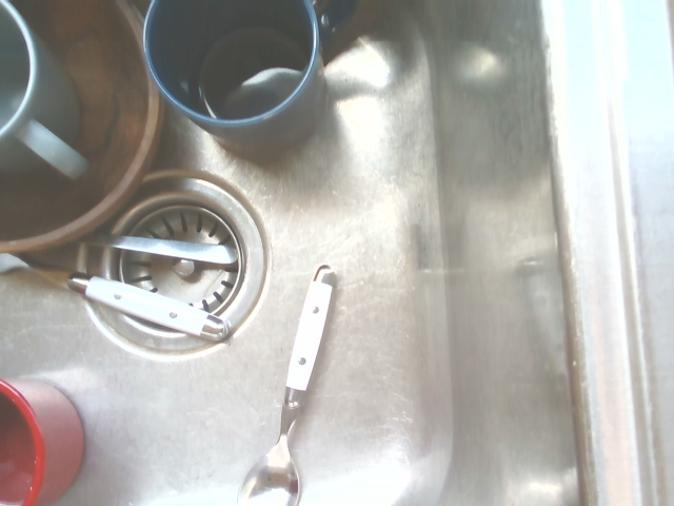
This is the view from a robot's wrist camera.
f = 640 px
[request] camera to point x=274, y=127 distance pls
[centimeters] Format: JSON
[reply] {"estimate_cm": 34.3}
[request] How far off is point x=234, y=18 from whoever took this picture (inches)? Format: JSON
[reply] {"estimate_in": 14.8}
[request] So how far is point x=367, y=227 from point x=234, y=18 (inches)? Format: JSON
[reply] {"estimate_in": 5.8}
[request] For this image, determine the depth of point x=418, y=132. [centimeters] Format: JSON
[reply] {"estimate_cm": 40.8}
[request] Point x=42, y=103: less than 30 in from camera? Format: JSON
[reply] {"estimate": true}
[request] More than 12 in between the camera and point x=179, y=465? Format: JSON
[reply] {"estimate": true}
